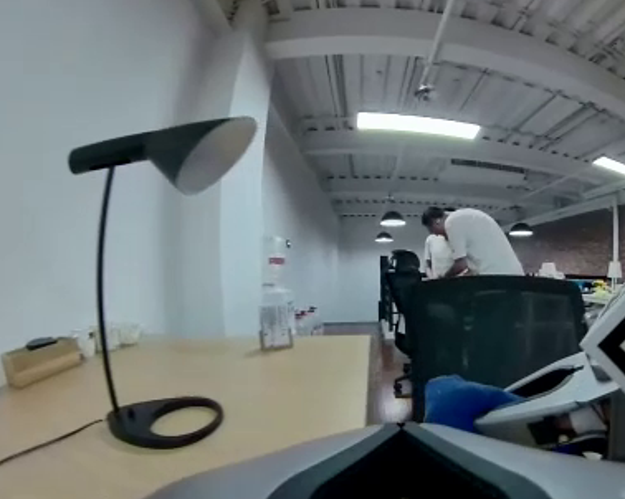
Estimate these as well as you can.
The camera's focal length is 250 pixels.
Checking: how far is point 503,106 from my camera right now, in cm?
It's about 225 cm away.

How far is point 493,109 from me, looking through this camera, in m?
The depth is 2.37 m.

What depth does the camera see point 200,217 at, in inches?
It's 54 in away.

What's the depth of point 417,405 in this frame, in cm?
About 40 cm.

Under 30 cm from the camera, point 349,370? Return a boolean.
False

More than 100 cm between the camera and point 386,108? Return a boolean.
True

